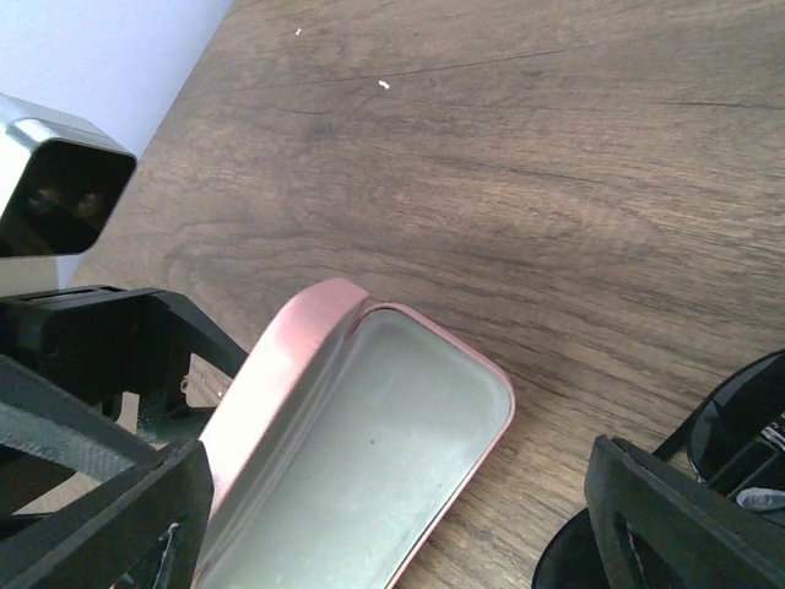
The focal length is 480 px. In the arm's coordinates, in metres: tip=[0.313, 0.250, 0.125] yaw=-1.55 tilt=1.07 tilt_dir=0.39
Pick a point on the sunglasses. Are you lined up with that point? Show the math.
Sunglasses: at (742, 423)
Where the gripper would land if lowered vertically: (565, 514)
Offset right in the image ~ 0.062 m
Offset up in the image ~ 0.021 m
Image right, in the arm's axes = (cos(yaw), sin(yaw)) = (cos(-1.55), sin(-1.55)) = (0.021, -1.000)
Image up, in the arm's axes = (-sin(yaw), cos(yaw)) = (1.000, 0.021)
Move = offset right * image right + offset up * image up = 0.062 * (0.021, -1.000) + 0.021 * (1.000, 0.021) = (0.022, -0.062) m
Target = tip + move = (0.313, 0.250) + (0.022, -0.062) = (0.335, 0.188) m
Distance to move = sqrt(0.022**2 + (-0.062)**2) = 0.066 m
Lined up (within 0.02 m)? 0.066 >= 0.02, so no
